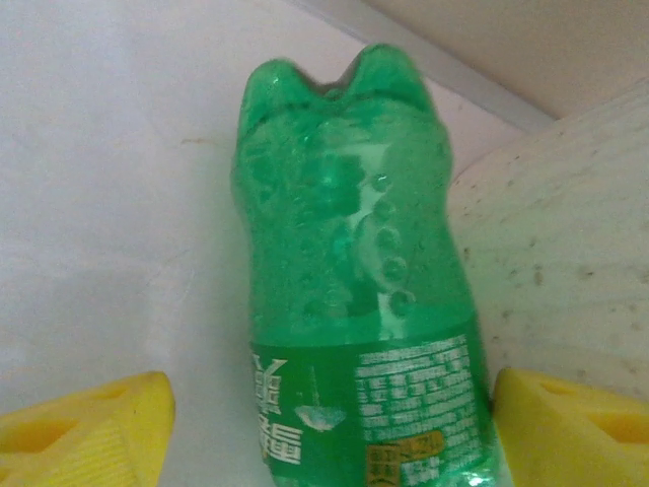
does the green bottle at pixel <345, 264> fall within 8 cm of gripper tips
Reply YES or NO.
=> YES
